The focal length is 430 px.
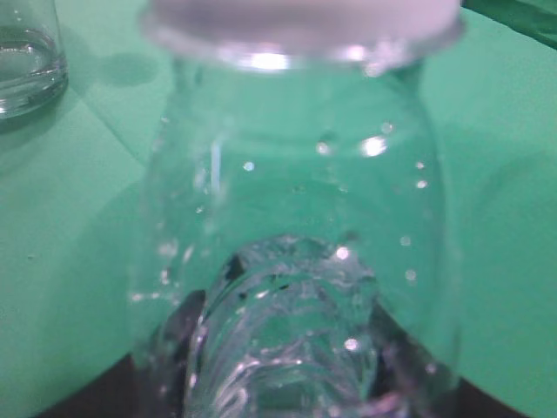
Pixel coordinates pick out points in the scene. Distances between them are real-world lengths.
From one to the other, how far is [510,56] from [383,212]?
0.23 m

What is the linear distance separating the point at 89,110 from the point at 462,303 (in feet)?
0.85

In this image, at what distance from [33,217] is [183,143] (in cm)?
9.5

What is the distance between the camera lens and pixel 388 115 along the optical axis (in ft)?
1.02

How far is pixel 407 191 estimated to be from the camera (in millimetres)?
260

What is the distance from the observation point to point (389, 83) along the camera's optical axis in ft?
1.11

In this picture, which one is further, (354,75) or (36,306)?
(354,75)

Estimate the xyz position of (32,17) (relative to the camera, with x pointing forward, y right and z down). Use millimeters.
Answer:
(286, -165, -117)

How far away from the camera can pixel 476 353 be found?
0.19m

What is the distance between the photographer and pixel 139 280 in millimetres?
206

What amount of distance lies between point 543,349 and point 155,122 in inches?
9.94

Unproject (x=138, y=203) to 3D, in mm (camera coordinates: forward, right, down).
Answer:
(239, -79, 5)

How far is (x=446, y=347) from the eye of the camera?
19.3 centimetres

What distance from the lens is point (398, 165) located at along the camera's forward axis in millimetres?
276

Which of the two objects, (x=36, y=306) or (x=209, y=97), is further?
(x=209, y=97)

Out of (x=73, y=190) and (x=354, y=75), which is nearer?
(x=73, y=190)

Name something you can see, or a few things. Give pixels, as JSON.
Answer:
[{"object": "bottle", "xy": [296, 262]}]

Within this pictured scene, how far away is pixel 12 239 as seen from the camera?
0.22 m
